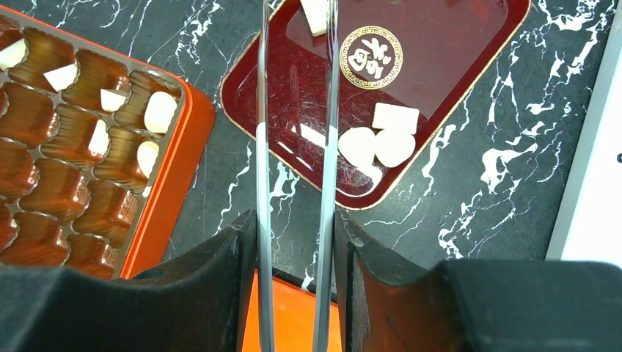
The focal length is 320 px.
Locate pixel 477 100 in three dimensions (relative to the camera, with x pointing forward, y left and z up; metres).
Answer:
(0.279, -0.146, 0.069)

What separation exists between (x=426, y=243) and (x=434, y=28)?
0.620 ft

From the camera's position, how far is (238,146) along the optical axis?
288mm

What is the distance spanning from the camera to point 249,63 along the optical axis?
27.5 centimetres

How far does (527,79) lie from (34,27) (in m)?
0.394

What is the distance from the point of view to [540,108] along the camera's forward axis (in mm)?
277

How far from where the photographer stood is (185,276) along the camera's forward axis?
7.1 cm

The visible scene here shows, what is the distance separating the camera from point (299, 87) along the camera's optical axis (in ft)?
0.923

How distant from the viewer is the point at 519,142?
27.9 cm

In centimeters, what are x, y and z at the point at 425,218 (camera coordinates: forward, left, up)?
(28.4, -10.2, -3.5)

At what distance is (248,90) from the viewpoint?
0.927 feet

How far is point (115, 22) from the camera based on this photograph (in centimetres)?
28.8

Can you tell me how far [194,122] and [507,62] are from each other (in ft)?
0.893

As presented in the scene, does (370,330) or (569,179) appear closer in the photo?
(370,330)

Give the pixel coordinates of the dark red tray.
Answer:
[455, 81]

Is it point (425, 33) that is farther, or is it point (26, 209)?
point (425, 33)

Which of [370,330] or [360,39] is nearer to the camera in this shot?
[370,330]

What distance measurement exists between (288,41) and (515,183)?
0.237 metres
